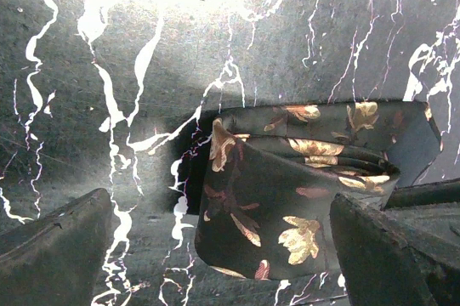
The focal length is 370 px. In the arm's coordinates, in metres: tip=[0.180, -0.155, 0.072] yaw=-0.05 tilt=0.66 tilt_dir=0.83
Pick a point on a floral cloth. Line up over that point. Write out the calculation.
Floral cloth: at (360, 149)
Where the gripper would land: (171, 150)
Offset right in the picture: about 0.133 m
Offset up in the picture: about -0.018 m
Picture right, in the arm's axes = (cos(yaw), sin(yaw)) = (cos(-0.05), sin(-0.05)) = (0.999, -0.050)
Picture up, in the arm's axes = (-sin(yaw), cos(yaw)) = (0.050, 0.999)
Move = offset right * picture right + offset up * picture up = 0.133 * (0.999, -0.050) + (-0.018) * (0.050, 0.999) = (0.132, -0.025) m
New position = tip + move = (0.180, -0.155) + (0.132, -0.025) = (0.312, -0.180) m
Distance to move = sqrt(0.132^2 + (-0.025)^2) = 0.134 m
Lined up already (within 0.02 m)? 0.134 >= 0.02, so no
